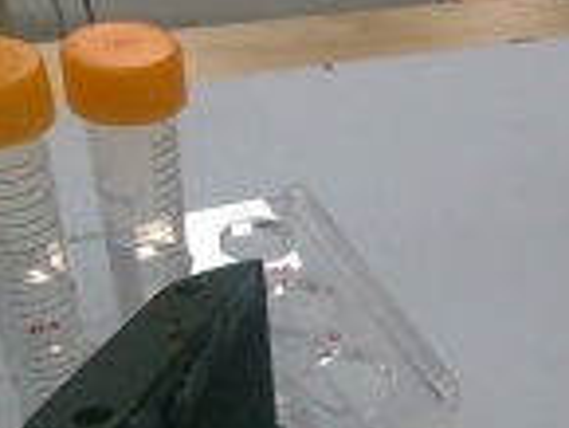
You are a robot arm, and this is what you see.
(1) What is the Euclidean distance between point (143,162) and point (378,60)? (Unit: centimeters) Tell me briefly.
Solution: It comes to 28.8 centimeters.
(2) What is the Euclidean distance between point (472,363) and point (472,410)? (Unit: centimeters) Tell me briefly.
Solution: It comes to 2.1 centimeters.
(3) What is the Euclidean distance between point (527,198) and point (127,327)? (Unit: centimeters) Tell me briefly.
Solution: It comes to 28.3 centimeters.
